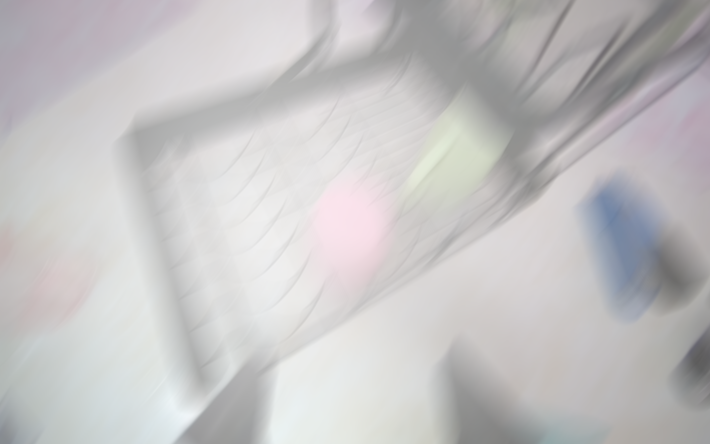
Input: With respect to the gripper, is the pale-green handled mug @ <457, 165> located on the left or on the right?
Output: Right, I think.
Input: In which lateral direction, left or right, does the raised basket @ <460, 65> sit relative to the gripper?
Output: From what I can see, right.
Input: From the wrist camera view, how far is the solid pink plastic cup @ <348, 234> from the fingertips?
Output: 3.9 in in a straight line.
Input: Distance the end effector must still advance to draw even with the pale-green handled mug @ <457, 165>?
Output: 7.3 in from the fingertips.
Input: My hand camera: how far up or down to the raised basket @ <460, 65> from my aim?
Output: Estimate: 3.7 in up.
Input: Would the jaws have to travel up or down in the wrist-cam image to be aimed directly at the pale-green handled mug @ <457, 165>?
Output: Head up to aim at the pale-green handled mug @ <457, 165>.
